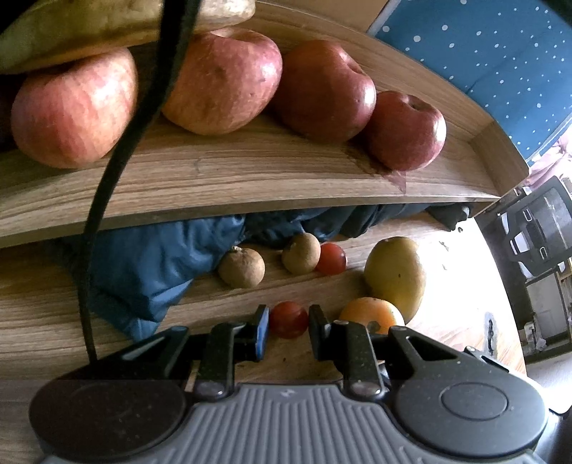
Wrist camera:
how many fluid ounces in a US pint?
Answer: 16 fl oz
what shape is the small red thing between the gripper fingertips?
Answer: It's round, like a small ball.
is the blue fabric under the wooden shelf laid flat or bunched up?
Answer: bunched up and wrinkled
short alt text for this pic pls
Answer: Robot gripper reaching for a small red fruit by a wooden shelf
Report the point-to-point distance between the spot at x=163, y=132 and the blue cloth at x=150, y=271. Report lengths in centimeters. Reply in plain English.
Answer: Best guess: 7.5 centimetres.
Which sits in front relative to the camera, the small red tomato at x=288, y=318 or the blue cloth at x=150, y=271? Reply in plain English.
Answer: the blue cloth
